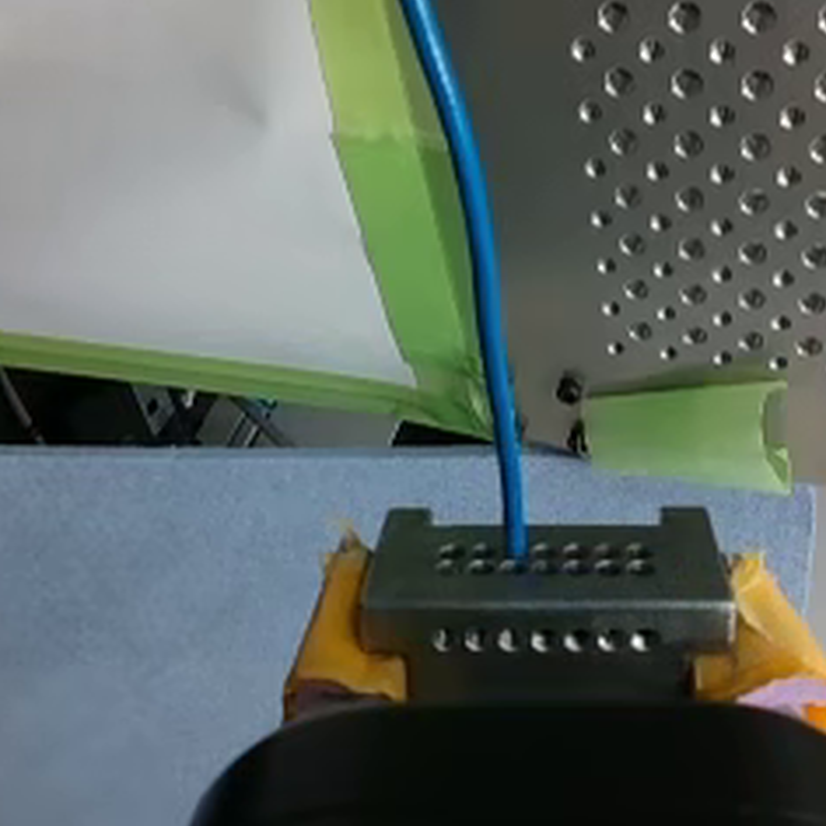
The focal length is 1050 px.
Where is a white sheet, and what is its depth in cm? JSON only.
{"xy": [92, 124], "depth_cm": 39.7}
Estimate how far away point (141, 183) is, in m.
0.41
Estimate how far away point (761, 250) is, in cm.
34.9
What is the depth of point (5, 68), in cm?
39.6
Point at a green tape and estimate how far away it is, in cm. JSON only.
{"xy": [698, 428], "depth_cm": 40.4}
